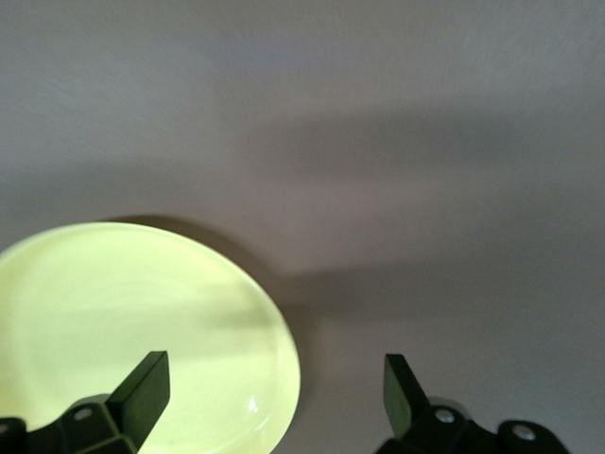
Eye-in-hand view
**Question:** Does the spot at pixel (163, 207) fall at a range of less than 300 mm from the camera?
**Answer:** yes

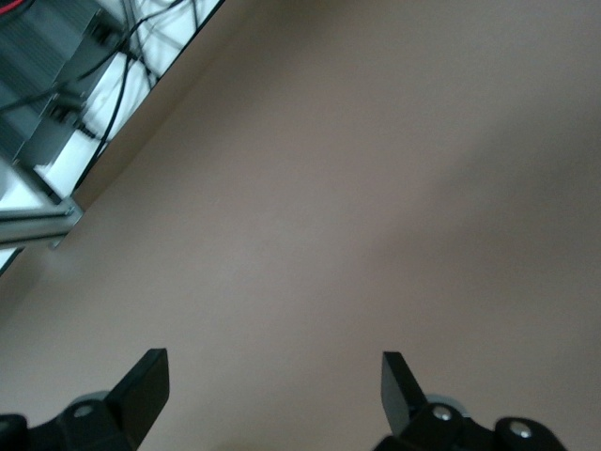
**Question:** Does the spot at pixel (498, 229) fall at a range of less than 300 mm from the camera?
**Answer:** no

